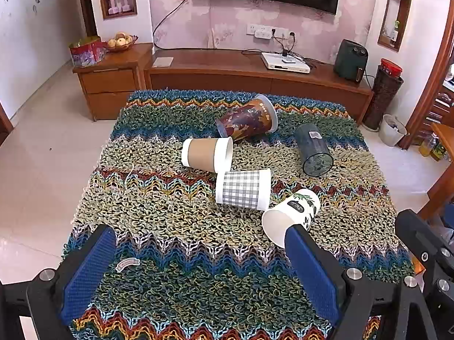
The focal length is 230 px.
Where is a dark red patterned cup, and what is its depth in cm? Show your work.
Position in the image: (247, 121)
Edges: (238, 107), (255, 136)
Apparent span = √((255 - 238)² + (136 - 107)²) = 34 px
Physical span ≈ 7.0 cm
Distance from the camera = focal length · physical span / apparent span = 230 · 7.0 / 34 = 47.4 cm
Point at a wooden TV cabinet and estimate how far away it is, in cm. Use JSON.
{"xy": [256, 77], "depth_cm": 138.8}
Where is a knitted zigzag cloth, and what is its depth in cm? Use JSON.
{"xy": [182, 272], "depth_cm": 30.7}
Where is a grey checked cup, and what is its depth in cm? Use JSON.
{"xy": [243, 189], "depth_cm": 34.1}
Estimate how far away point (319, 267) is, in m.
0.074
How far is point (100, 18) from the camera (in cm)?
135.7
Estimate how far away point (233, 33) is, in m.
1.540
